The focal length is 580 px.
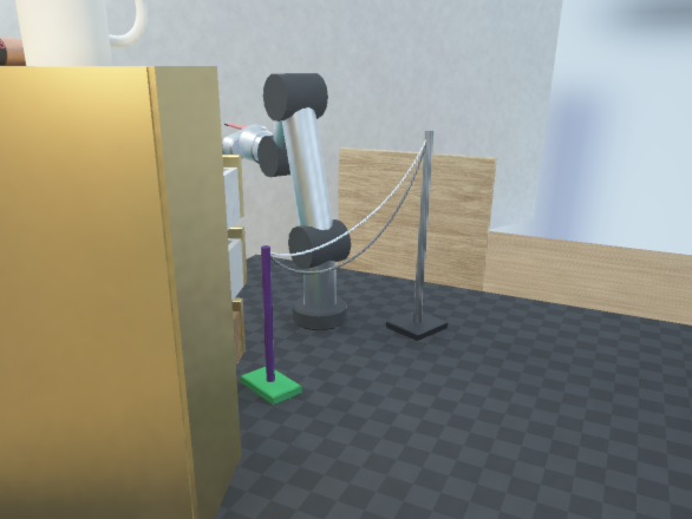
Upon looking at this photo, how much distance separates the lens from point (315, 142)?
106.8 cm

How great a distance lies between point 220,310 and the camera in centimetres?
62.7

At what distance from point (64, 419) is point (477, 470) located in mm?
482

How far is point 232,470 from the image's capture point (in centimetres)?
69.4

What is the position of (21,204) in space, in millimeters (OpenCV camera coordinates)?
(-273, -46, 487)

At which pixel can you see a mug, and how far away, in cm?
[67, 5], 49.5 cm

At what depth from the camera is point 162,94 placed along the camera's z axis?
18.15 inches

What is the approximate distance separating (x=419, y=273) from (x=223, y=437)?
1.755ft

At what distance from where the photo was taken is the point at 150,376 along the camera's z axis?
0.53 meters

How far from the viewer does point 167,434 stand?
54.4 cm

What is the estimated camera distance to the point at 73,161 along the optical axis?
0.47 meters

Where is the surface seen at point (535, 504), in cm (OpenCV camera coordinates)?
(21.8, 28.2, 66.4)

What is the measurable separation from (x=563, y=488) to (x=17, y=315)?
0.62 metres

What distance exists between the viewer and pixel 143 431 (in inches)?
21.49

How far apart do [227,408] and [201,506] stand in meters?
0.12
